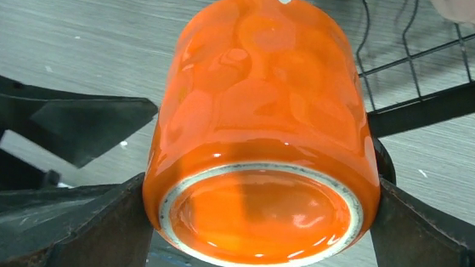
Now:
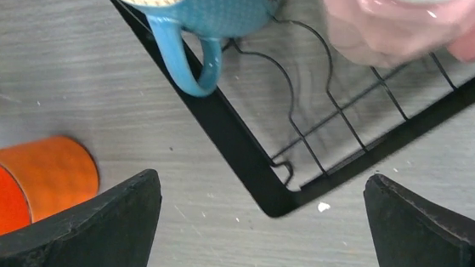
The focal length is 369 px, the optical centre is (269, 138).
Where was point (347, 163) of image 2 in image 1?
[399, 107]
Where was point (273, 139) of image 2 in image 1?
hidden
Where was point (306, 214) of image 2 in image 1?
hidden
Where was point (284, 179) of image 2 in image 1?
hidden
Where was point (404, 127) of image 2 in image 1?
[466, 87]
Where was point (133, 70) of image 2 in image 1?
out of view
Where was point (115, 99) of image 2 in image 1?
out of view
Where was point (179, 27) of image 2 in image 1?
out of view
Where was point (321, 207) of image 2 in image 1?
hidden
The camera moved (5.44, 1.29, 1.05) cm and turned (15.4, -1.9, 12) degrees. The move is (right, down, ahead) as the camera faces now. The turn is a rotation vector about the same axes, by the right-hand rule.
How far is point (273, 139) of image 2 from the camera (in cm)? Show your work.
In image 1: hidden, so can't triangulate
Depth ≈ 31.2 cm
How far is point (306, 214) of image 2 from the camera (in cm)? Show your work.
In image 1: hidden, so can't triangulate
Depth ≈ 32.2 cm
